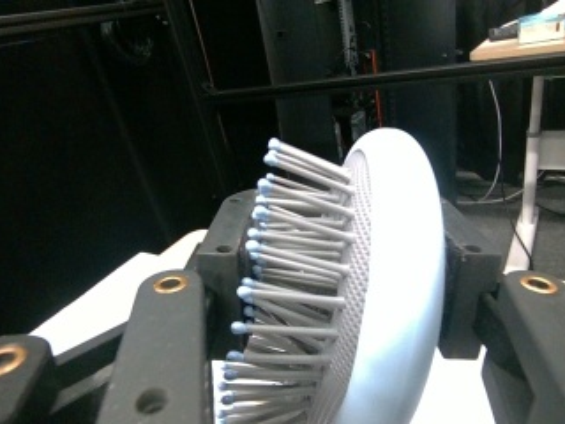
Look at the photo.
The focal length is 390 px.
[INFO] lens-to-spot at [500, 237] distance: 1.44 metres
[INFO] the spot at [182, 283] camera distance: 0.07 metres
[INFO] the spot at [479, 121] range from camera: 1.45 metres
